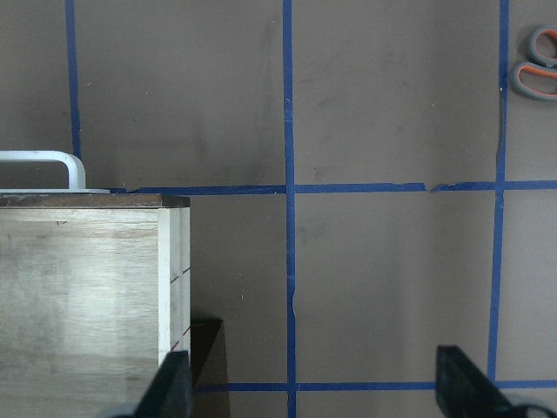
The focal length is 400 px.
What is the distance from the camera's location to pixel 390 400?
0.48m

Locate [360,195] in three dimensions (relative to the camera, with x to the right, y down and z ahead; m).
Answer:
(0.092, -0.017, 0.459)

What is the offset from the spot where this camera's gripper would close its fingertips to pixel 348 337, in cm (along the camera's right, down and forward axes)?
(6.9, 9.2, 31.7)

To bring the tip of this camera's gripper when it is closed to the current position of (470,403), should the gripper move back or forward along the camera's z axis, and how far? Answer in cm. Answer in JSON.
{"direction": "back", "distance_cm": 4.2}

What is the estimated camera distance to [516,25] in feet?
1.43

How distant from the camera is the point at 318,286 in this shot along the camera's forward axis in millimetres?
472

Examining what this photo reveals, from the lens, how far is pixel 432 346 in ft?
1.56

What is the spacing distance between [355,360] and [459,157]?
264mm

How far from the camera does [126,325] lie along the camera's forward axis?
352mm

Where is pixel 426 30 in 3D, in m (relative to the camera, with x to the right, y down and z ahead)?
(0.160, -0.195, 0.438)

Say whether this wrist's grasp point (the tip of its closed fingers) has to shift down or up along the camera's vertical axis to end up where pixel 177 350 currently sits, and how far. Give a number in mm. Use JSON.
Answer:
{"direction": "down", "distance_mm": 54}

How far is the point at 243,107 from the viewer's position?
1.480 ft

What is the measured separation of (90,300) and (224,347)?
182 millimetres

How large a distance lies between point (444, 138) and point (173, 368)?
1.341ft

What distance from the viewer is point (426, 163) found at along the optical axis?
1.488 feet

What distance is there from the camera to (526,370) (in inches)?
18.78

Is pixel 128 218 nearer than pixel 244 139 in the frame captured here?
Yes

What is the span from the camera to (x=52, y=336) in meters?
0.35

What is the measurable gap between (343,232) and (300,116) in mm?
140

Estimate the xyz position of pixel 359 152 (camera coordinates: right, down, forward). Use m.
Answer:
(0.090, -0.065, 0.454)

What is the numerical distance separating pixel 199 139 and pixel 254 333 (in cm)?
23.4

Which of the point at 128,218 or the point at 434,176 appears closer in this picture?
the point at 128,218

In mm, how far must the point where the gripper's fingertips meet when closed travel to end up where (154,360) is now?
239

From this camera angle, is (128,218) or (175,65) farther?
(175,65)

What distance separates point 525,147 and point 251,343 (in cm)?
38.4
